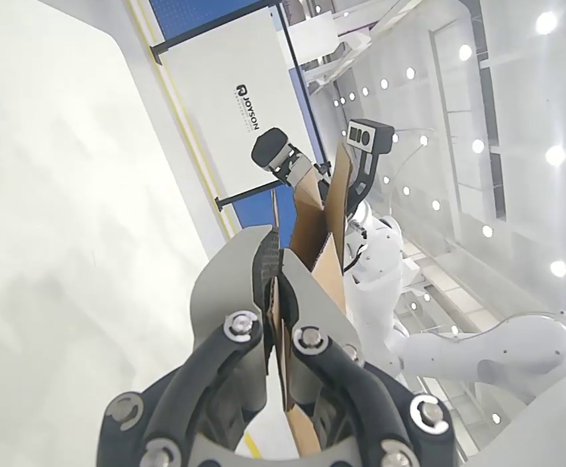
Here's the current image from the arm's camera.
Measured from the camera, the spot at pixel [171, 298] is 0.481 metres away.
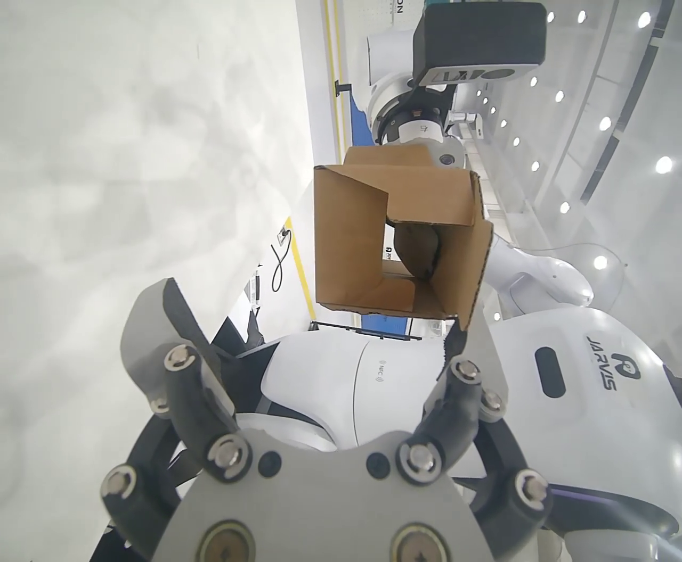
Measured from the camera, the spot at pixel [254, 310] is 1.493 metres away.
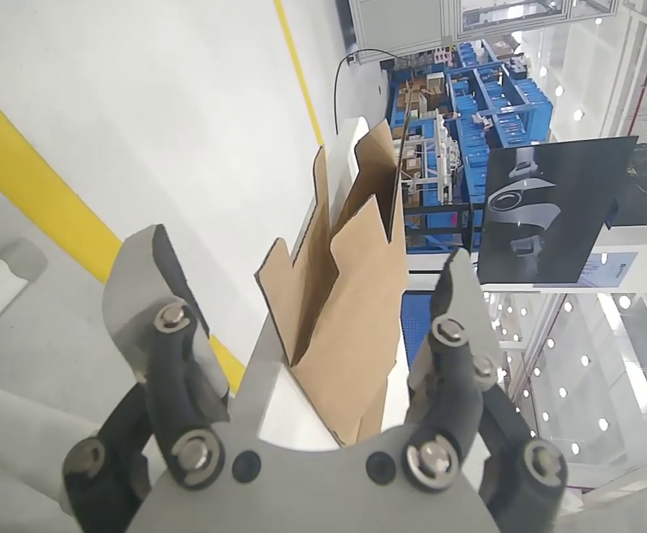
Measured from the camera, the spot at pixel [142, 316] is 0.088 metres away.
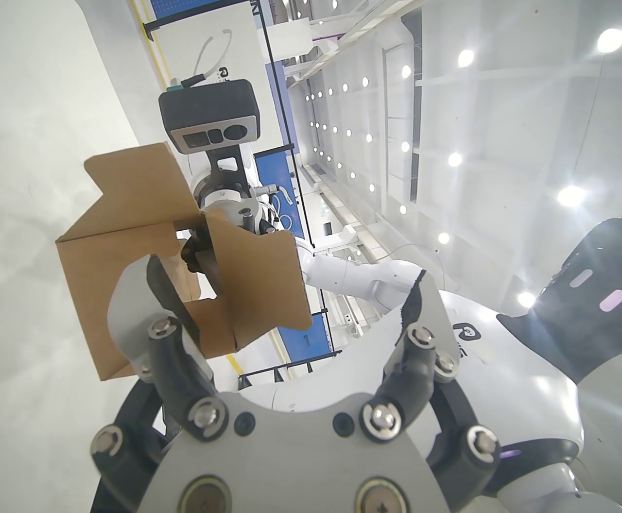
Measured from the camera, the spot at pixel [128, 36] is 1.807 metres away.
